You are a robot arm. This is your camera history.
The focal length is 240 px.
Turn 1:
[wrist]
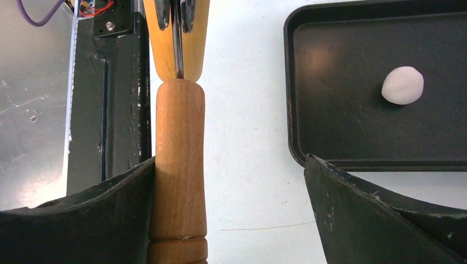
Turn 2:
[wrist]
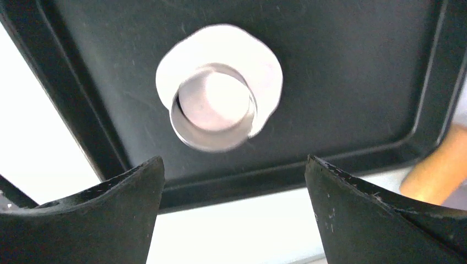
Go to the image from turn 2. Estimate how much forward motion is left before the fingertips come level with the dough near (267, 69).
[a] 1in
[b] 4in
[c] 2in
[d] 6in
b
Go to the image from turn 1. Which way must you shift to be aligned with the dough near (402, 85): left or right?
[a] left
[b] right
b
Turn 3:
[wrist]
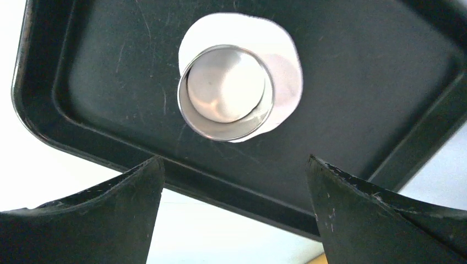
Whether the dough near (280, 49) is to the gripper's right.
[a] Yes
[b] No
a
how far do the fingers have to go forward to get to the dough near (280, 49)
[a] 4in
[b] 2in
a
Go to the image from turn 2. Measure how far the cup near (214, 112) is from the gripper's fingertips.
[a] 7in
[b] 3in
b
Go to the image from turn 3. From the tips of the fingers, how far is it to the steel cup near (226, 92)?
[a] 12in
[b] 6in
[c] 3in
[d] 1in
c
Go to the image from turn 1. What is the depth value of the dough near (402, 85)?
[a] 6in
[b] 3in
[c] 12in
c
